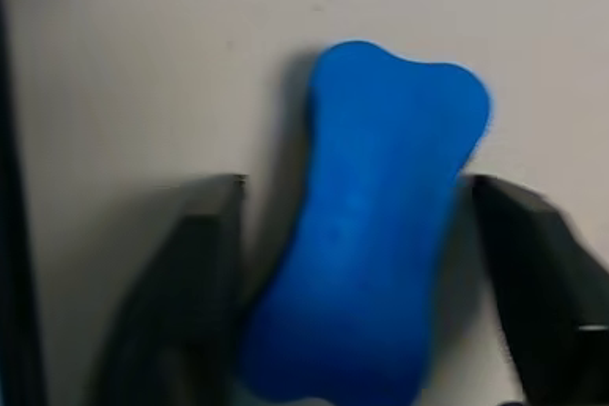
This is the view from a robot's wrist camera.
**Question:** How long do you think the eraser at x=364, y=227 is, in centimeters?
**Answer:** About 7.1 cm.

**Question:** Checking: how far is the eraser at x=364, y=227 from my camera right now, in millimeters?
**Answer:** I'd say 127 mm.

